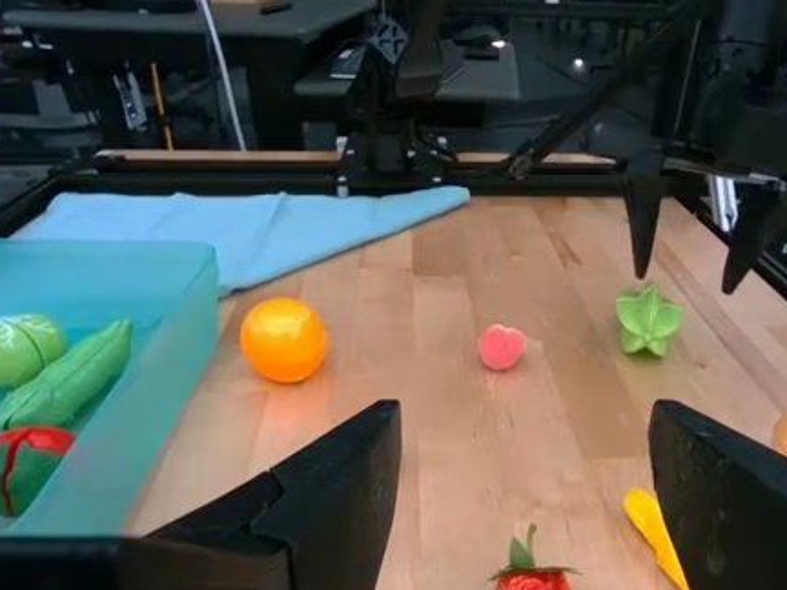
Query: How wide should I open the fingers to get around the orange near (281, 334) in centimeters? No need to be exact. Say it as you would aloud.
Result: Six centimetres
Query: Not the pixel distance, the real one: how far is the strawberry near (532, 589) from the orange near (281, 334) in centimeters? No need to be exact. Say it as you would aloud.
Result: Twenty-two centimetres
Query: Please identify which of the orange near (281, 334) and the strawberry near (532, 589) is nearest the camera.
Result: The strawberry
